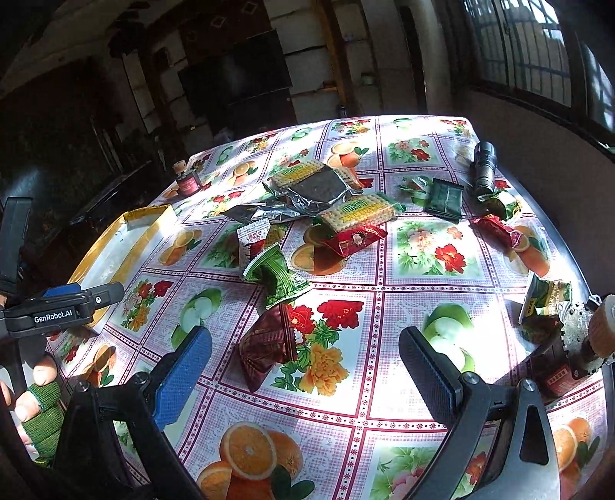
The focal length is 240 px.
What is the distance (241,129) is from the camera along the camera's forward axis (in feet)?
7.673

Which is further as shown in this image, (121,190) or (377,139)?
(121,190)

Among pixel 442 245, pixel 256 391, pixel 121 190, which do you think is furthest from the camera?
pixel 121 190

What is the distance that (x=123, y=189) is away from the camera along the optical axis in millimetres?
1429

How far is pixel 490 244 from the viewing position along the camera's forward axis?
212mm

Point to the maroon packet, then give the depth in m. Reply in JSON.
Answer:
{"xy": [269, 346], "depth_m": 0.151}

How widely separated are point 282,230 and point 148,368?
0.786ft

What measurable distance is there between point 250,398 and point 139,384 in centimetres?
12.0

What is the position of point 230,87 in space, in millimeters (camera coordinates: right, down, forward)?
(-791, -1831, 1932)

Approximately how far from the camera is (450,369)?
0.224 ft

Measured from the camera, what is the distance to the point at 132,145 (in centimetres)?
246.6

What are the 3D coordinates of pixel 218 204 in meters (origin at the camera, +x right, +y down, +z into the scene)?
(-0.173, -0.111, 0.440)

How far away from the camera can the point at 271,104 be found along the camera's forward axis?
2.097 meters

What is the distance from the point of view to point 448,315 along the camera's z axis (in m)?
0.171

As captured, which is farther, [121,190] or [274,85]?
[274,85]

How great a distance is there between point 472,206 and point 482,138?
1.487 metres

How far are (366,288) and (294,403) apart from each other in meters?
0.121

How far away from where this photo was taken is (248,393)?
163 mm
